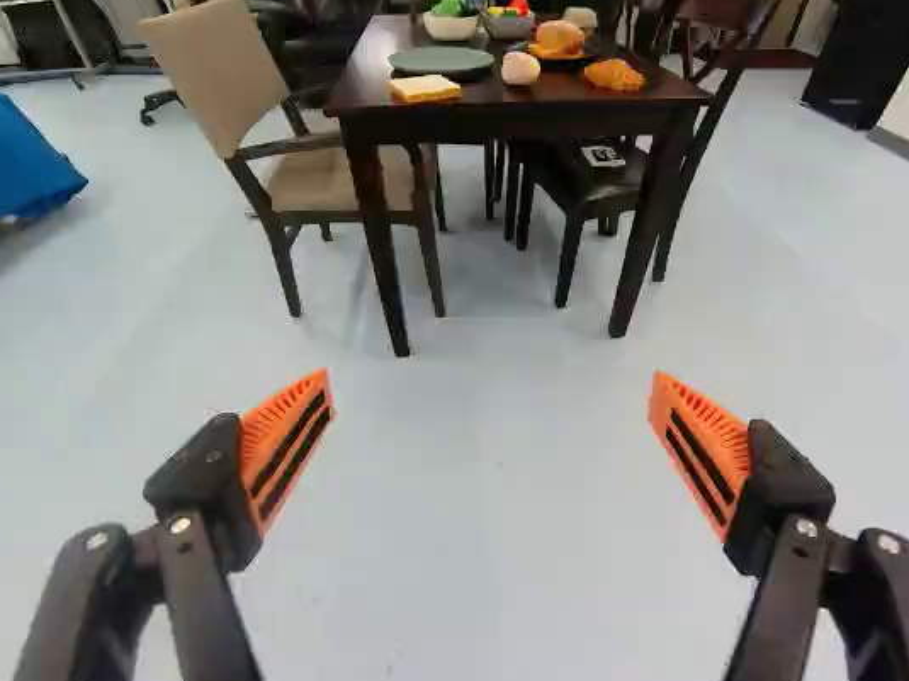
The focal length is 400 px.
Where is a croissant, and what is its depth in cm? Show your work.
Position in the image: (615, 77)
Edges: (581, 75), (643, 75)
Span in the image = 643 - 581 = 62 px
Physical span: about 12.8 cm
Depth = focal length * physical span / span in the image = 400 * 12.8 / 62 = 82.6 cm
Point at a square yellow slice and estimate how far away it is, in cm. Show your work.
Position in the image: (427, 89)
Edges: (389, 91), (459, 86)
Span in the image = sqrt((459 - 389)^2 + (91 - 86)^2) = 70 px
Physical span: about 13.4 cm
Depth = focal length * physical span / span in the image = 400 * 13.4 / 70 = 76.6 cm
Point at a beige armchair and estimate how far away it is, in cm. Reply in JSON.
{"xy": [332, 182], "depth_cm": 111.0}
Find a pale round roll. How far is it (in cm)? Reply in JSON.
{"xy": [522, 68], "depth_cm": 81.2}
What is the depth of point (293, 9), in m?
2.95
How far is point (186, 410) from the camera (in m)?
1.07
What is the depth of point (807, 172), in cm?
229.3
